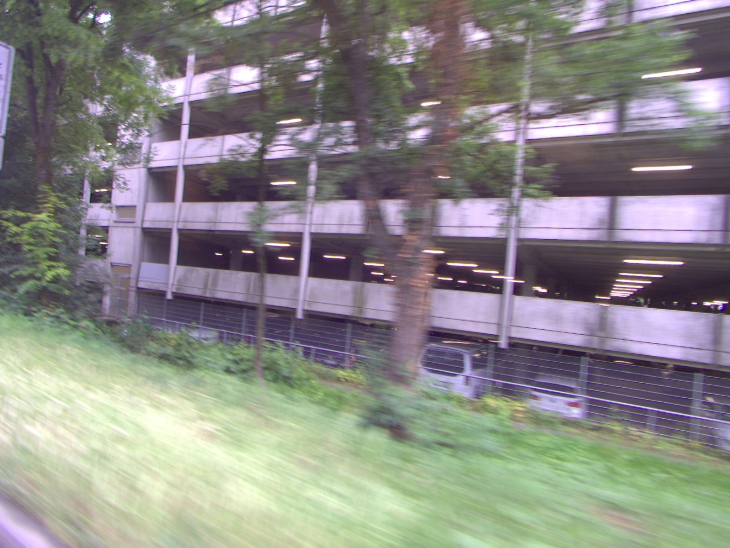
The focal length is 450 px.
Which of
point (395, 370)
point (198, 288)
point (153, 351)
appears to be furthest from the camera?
point (198, 288)

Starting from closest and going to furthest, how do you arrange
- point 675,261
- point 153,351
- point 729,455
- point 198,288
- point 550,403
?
point 729,455 → point 550,403 → point 675,261 → point 153,351 → point 198,288

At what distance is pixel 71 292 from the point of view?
9.34 meters

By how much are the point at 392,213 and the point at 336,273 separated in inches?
717

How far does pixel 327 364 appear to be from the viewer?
15492 mm

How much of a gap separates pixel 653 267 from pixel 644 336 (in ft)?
17.2

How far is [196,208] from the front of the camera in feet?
66.0

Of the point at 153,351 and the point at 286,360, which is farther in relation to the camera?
the point at 153,351

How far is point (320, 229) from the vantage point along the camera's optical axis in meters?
16.9

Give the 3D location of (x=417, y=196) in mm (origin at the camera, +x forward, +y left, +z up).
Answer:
(5557, -630, 903)

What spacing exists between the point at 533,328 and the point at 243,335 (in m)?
11.3

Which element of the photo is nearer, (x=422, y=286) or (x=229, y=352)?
(x=422, y=286)

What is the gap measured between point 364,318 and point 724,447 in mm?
10273

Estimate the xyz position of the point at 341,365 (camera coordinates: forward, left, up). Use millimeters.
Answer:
(16509, 873, -3237)

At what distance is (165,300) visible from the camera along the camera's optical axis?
20.9m

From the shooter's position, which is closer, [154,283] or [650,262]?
[650,262]

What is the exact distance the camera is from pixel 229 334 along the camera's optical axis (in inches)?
748

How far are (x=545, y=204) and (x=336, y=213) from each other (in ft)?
25.5

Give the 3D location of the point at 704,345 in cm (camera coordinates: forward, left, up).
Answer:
(1155, -838, -170)

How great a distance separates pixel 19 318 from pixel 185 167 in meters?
14.4

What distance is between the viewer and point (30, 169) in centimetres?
1124

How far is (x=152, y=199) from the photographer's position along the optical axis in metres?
22.2

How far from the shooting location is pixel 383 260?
5.91 m
